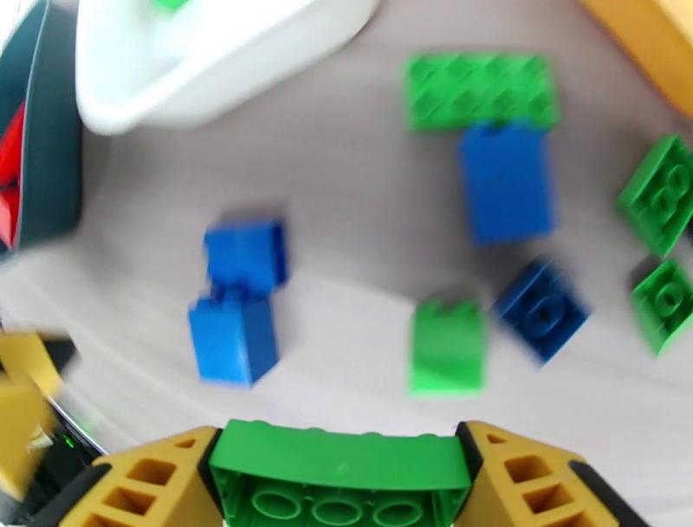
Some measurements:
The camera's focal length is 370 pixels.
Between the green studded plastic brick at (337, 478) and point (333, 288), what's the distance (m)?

0.111 metres

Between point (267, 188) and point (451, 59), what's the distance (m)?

0.106 metres

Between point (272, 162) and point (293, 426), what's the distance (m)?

0.143 metres

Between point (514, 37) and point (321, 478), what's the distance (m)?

0.185 metres

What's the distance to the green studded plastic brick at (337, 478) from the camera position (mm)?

67 millimetres

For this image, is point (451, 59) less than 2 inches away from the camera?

No

